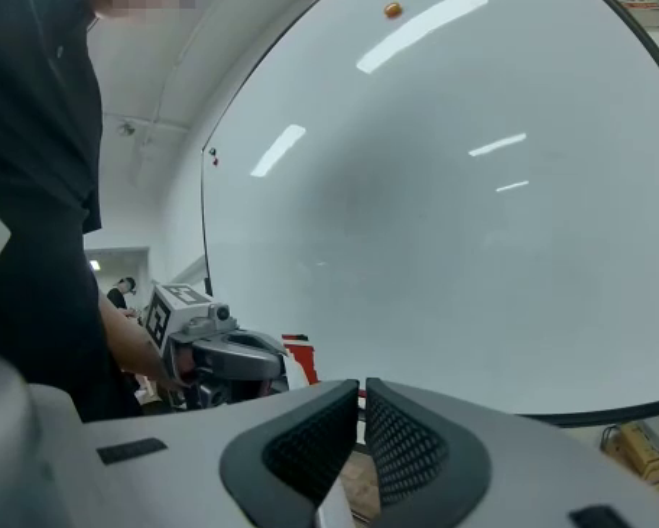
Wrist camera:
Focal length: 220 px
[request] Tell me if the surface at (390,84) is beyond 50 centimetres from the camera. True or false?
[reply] false
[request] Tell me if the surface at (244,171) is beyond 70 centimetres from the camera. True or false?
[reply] false
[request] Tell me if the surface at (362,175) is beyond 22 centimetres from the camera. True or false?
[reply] true
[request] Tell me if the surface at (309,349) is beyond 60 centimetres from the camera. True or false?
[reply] false
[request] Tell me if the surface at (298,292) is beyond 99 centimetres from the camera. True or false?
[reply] false
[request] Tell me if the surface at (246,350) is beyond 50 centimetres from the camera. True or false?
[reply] false
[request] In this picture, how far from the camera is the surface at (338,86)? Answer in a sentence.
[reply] The picture puts the surface at (338,86) at a depth of 32.0 centimetres.
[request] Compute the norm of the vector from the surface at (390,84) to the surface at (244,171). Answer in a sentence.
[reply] The 3D distance between the surface at (390,84) and the surface at (244,171) comes to 44.1 centimetres.
